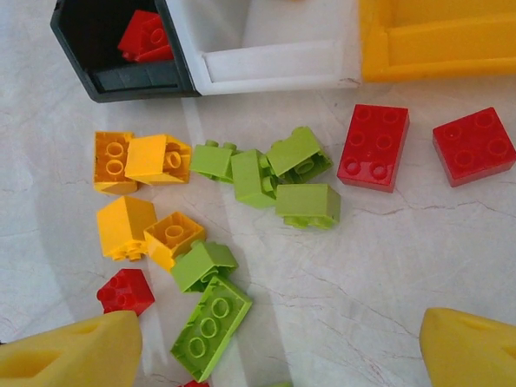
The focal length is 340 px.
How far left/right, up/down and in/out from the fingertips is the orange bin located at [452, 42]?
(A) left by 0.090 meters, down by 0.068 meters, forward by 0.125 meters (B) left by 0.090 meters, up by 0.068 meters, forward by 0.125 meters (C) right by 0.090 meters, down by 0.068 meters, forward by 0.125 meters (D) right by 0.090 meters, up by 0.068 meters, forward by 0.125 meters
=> (D) right by 0.090 meters, up by 0.068 meters, forward by 0.125 meters
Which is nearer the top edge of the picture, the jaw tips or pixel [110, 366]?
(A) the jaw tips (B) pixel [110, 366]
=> (A) the jaw tips
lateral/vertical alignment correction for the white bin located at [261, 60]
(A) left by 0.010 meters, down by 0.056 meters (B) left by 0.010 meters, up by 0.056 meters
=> (B) left by 0.010 meters, up by 0.056 meters
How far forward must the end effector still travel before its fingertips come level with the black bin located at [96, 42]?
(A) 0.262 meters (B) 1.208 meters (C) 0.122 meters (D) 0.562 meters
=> (A) 0.262 meters
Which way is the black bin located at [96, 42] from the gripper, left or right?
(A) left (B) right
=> (A) left
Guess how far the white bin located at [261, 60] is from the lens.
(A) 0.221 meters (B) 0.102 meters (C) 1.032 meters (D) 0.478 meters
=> (A) 0.221 meters
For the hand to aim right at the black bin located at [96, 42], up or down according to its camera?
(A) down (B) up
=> (B) up
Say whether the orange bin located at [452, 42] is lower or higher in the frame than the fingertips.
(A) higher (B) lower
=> (A) higher
